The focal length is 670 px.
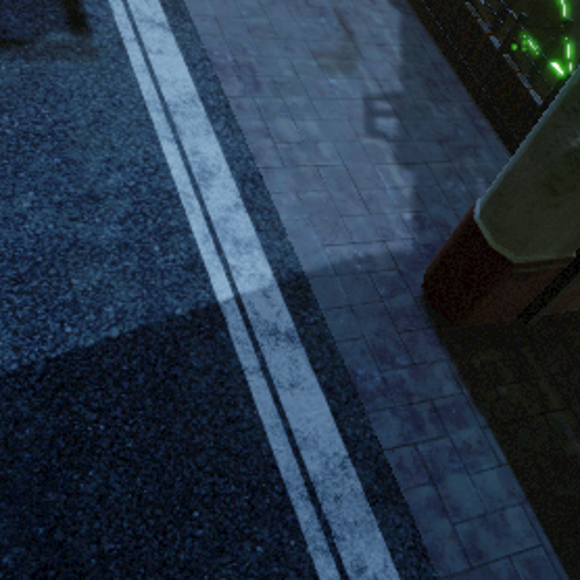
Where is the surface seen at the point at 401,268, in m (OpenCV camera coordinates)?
(1.27, -0.20, 7.86)

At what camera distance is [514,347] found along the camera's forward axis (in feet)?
25.0

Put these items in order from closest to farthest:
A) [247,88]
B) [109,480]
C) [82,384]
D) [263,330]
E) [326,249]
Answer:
1. [109,480]
2. [82,384]
3. [263,330]
4. [326,249]
5. [247,88]

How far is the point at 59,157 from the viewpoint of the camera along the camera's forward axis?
7.31 meters

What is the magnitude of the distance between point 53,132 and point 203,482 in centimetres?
433

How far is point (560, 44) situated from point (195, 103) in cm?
551

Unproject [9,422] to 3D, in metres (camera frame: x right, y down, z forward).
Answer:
(-2.31, 1.11, 5.31)

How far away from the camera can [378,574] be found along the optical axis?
5436mm

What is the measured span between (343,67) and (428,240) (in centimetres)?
322

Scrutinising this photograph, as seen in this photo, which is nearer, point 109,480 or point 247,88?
point 109,480

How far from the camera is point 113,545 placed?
16.2ft

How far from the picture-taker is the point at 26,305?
605 centimetres

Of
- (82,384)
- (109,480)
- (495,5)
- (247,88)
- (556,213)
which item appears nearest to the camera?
(109,480)

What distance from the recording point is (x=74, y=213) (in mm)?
6888

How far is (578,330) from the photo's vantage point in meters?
8.12

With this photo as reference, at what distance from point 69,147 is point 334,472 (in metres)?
4.52

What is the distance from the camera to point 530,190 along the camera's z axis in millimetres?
6163

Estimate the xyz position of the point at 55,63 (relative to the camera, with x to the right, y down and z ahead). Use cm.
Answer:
(-279, -261, 823)

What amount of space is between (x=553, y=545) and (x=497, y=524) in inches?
23.3

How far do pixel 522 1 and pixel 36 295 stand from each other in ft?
32.4

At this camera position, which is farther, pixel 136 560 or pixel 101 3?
pixel 101 3

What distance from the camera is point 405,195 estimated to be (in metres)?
8.70

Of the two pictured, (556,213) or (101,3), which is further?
(101,3)
